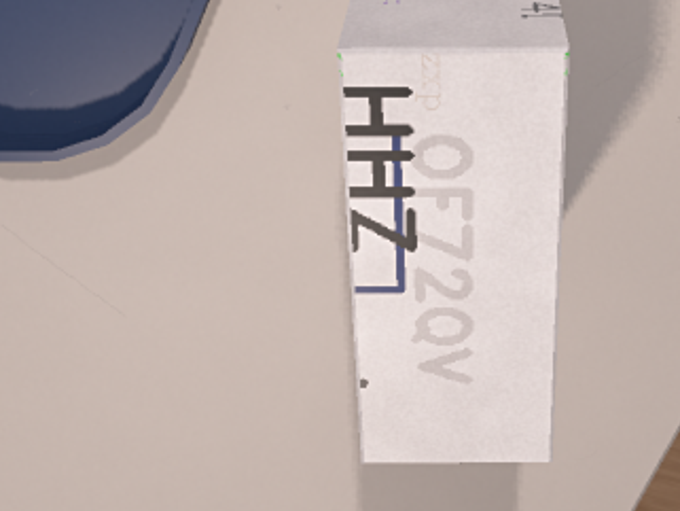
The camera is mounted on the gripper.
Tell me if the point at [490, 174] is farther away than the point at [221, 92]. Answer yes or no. No.
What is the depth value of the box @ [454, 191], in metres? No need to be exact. Somewhere near 0.23 metres.
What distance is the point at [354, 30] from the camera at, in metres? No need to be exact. That's 0.23 metres.
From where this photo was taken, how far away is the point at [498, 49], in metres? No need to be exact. Close to 0.22 metres.
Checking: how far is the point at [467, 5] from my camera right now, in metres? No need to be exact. About 0.24 metres.
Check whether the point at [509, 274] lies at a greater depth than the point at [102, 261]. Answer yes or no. No.
